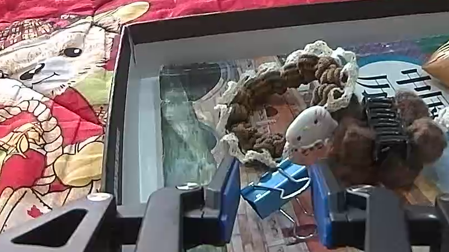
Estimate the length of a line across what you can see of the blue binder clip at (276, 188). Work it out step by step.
Actual size ≈ 2.4 cm
Endpoints: (250, 206), (306, 168)
Size in pixels = sqrt((306 - 250)^2 + (206 - 168)^2) = 68 px
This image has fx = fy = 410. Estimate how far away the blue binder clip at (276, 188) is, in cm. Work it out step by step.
Depth = focal length * actual size / size in pixels = 410 * 2.4 / 68 = 14.5 cm
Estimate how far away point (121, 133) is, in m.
0.182
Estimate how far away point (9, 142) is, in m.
0.203
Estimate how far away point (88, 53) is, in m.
0.286
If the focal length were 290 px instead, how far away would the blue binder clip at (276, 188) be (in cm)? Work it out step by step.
Depth = focal length * actual size / size in pixels = 290 * 2.4 / 68 = 10.2 cm
